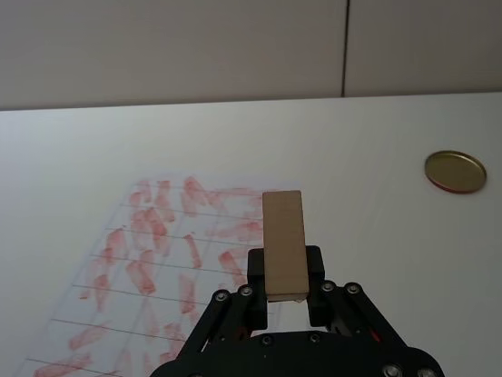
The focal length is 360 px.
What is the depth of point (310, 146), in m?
0.449
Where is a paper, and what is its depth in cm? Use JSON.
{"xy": [167, 248], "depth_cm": 35.5}
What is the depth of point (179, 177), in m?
0.425
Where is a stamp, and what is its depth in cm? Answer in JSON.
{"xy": [285, 244], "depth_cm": 15.9}
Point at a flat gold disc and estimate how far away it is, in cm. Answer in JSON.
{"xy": [455, 171], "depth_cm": 39.7}
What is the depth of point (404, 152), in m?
0.431
